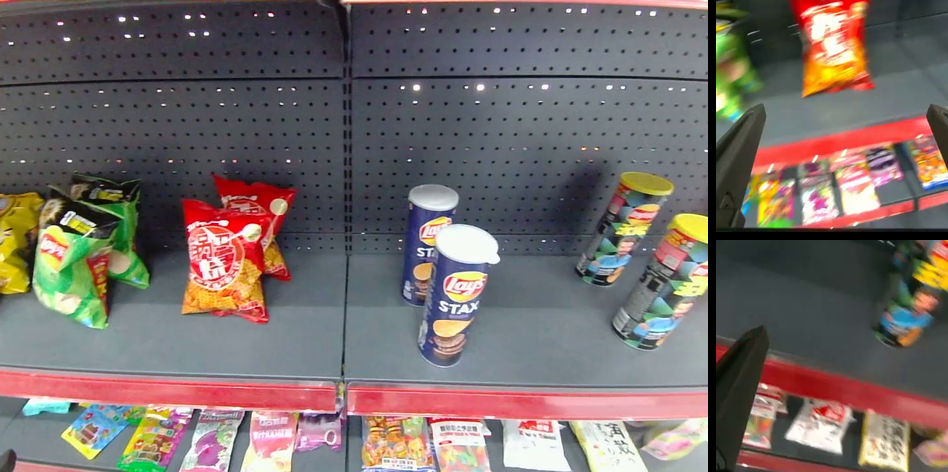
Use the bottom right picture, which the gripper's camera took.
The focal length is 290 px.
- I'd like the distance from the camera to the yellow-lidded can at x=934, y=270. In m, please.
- approx. 0.290 m
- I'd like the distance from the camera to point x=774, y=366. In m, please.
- approx. 0.344 m
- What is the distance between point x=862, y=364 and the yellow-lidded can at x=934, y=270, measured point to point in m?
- approx. 0.140 m
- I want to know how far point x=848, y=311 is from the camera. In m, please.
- approx. 0.415 m
